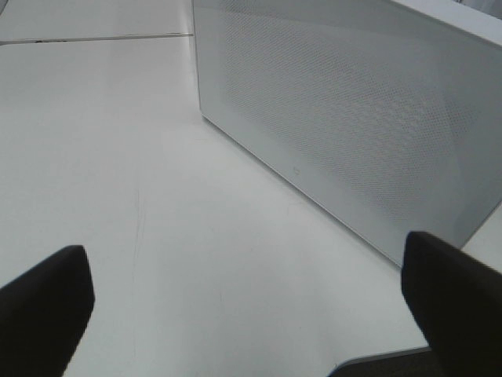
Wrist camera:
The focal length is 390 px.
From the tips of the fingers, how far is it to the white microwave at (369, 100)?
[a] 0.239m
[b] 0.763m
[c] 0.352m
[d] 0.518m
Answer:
[a]
